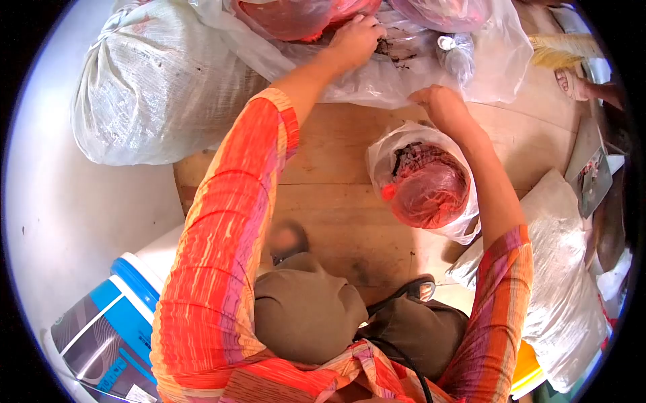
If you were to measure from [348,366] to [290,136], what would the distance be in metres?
0.270

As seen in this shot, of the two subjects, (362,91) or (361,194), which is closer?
(362,91)

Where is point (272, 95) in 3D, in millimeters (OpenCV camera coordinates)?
(-55, -116, 200)

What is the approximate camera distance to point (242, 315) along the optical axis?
14.1 cm

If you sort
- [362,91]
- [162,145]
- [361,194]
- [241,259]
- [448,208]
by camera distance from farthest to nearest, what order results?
[361,194] → [362,91] → [448,208] → [162,145] → [241,259]

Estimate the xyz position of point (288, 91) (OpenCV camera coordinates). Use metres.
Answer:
(-0.047, -0.157, 0.259)

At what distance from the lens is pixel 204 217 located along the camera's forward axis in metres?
0.152

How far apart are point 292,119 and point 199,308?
0.670 ft

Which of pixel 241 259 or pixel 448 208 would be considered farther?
pixel 448 208

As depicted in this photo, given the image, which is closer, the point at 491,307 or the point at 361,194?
the point at 491,307

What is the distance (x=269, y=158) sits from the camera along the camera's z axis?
7.82 inches

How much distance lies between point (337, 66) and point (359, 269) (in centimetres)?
50.6

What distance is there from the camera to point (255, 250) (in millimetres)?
174

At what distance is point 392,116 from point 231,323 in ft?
1.510

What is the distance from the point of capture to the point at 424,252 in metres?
0.507

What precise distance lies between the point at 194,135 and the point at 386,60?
0.390 meters

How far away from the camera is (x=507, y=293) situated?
0.152 meters

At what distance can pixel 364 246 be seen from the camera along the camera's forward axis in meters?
0.538

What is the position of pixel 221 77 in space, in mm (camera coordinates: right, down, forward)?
(-155, -192, 246)

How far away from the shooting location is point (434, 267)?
0.520 metres

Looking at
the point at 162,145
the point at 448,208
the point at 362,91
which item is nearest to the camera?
the point at 162,145

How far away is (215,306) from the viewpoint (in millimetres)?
121

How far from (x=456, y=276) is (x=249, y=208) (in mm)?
541
